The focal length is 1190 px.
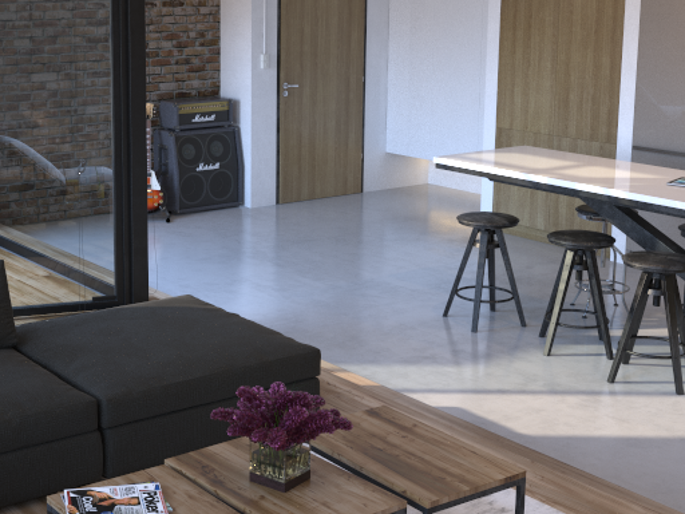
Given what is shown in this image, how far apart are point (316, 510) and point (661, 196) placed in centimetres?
345

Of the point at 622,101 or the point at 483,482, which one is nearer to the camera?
the point at 483,482

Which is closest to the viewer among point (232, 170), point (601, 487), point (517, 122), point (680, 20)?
point (601, 487)

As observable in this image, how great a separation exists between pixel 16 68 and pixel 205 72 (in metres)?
4.25

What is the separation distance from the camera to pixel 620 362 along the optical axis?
6.17 meters

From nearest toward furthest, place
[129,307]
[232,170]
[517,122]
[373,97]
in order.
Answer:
[129,307] → [517,122] → [232,170] → [373,97]

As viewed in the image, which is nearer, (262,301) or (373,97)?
(262,301)

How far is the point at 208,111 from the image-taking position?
32.6 feet

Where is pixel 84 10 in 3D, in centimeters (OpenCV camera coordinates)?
(-136, -131, 611)

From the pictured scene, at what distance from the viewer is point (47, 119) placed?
243 inches

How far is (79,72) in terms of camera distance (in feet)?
20.3

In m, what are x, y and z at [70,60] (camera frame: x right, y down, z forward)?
(-1.44, -1.04, 6.15)

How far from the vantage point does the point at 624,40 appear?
327 inches

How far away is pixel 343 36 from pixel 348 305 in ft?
12.6

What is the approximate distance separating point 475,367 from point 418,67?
4850mm

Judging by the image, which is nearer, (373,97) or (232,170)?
(232,170)

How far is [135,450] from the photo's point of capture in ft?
14.2

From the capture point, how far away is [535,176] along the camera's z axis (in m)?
6.77

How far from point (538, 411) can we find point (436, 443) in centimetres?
197

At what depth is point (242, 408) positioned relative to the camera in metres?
3.44

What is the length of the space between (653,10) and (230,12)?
3.63 metres

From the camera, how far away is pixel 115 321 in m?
4.98

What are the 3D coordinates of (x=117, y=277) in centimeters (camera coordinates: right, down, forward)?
(-125, 12, 651)
